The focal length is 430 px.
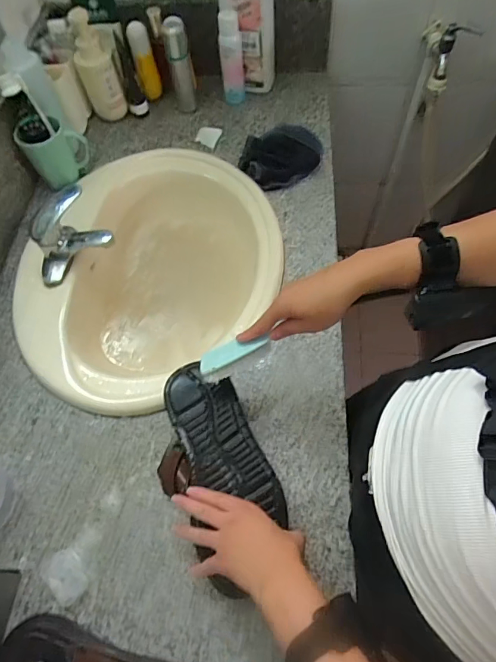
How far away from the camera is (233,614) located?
0.505 meters

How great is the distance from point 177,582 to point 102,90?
86.7 centimetres

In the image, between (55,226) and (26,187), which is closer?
(55,226)

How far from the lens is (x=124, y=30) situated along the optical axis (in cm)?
80.2

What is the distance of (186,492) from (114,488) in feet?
0.386

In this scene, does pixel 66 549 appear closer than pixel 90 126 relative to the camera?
Yes

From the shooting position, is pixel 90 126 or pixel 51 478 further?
pixel 90 126

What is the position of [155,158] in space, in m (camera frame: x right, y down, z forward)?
(-0.179, -0.332, 0.831)

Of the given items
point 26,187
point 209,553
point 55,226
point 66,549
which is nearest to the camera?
point 209,553

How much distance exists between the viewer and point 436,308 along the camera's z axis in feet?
1.431

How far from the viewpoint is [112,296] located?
0.796 meters

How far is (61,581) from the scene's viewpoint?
0.528m

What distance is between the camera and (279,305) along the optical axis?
48.6 cm

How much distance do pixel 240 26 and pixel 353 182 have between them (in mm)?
542

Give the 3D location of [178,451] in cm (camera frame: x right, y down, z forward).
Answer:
(-9.0, 15.7, 56.3)

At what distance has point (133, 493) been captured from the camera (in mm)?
578

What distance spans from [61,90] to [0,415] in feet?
1.995

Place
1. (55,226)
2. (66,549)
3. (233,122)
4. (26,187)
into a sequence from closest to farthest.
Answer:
(66,549) < (55,226) < (26,187) < (233,122)

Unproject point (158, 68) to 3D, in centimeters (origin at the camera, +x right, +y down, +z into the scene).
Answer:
(-18.2, -53.1, 87.4)

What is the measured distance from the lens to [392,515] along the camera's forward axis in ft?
1.223

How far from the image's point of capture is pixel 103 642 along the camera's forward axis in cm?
50.1

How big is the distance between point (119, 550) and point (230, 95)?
2.862 ft

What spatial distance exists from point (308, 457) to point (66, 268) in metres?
0.495
